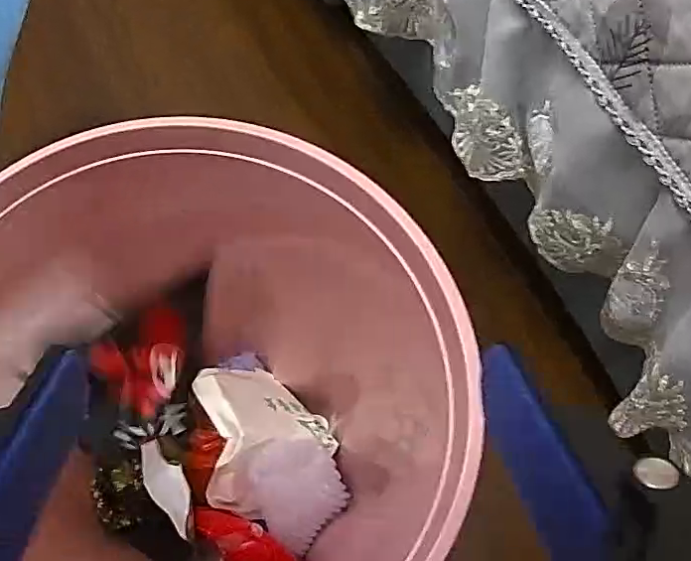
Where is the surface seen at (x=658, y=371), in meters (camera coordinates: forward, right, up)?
(0.320, 0.182, -0.058)

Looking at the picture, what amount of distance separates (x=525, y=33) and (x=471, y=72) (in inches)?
2.62

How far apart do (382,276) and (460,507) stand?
11.2cm

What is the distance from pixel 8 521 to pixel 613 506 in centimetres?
8.6

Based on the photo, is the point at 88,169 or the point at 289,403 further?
the point at 289,403

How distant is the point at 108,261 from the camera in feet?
1.045

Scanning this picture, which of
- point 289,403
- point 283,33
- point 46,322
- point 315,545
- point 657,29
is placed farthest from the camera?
point 283,33

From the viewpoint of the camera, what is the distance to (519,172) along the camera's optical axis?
398 mm

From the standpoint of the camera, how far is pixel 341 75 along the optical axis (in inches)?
25.54

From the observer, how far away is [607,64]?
0.916 ft

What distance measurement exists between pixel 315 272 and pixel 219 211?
0.191ft

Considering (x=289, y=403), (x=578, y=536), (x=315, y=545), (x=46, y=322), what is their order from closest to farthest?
(x=578, y=536)
(x=46, y=322)
(x=315, y=545)
(x=289, y=403)

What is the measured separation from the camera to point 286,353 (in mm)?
415

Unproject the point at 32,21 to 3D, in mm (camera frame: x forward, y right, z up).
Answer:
(690, -420, 343)

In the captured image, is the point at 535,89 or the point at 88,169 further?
the point at 535,89

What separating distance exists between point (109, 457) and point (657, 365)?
13.60 inches

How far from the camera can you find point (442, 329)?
9.33 inches

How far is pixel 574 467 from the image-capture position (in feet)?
0.272

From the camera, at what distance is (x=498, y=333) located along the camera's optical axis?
0.524 meters

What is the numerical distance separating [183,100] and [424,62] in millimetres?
282

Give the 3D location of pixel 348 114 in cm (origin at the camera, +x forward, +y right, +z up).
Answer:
(62.5, 0.5, 17.3)

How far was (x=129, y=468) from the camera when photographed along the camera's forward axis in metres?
0.365

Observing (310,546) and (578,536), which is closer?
(578,536)
